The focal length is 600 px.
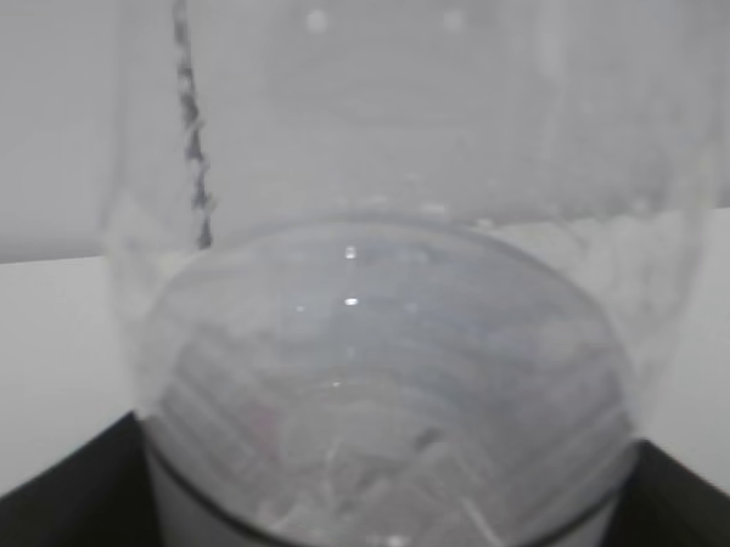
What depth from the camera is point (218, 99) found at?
29.5cm

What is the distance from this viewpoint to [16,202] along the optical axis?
307mm

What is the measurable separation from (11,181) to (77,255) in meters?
0.05

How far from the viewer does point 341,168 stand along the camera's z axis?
326 mm

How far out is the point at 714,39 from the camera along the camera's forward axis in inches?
13.51

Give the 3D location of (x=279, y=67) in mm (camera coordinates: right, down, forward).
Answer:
(-43, -102, 294)

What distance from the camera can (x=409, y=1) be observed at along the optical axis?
11.56 inches

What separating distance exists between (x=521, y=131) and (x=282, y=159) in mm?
137

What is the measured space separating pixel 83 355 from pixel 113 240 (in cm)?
8.8

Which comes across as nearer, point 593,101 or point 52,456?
point 52,456

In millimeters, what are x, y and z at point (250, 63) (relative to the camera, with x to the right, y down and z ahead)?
(-56, -103, 290)

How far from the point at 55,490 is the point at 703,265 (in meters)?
0.34

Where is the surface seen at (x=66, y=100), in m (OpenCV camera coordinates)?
(-0.143, -0.083, 0.285)

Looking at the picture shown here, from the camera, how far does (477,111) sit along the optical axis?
32.9 centimetres

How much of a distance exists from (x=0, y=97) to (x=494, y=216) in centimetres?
26.4

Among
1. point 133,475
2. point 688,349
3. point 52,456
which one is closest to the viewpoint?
point 133,475

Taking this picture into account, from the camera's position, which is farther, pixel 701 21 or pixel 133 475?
pixel 701 21

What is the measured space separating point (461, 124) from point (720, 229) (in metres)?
0.18

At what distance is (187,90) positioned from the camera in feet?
0.95

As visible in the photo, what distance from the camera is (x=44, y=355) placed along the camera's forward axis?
0.25 meters

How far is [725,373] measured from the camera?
258 millimetres

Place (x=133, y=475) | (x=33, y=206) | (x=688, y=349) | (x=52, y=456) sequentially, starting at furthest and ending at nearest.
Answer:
(x=33, y=206), (x=688, y=349), (x=52, y=456), (x=133, y=475)

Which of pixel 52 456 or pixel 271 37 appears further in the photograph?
pixel 271 37
